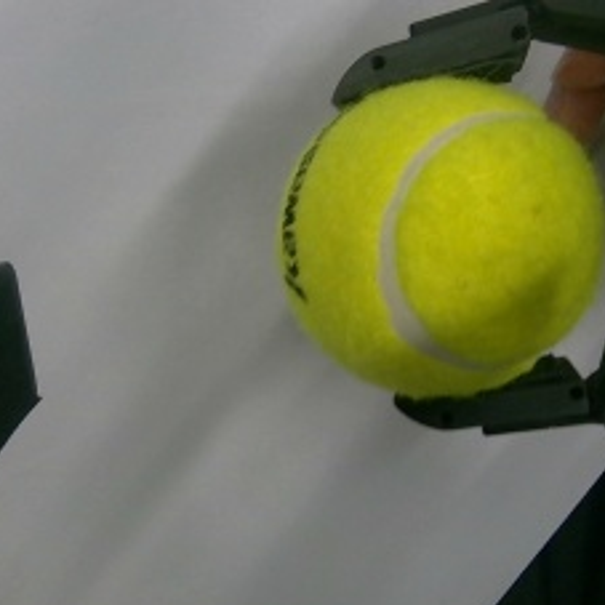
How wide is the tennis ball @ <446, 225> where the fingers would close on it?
Roughly 5.4cm
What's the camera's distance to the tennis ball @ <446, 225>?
Roughly 8.9cm
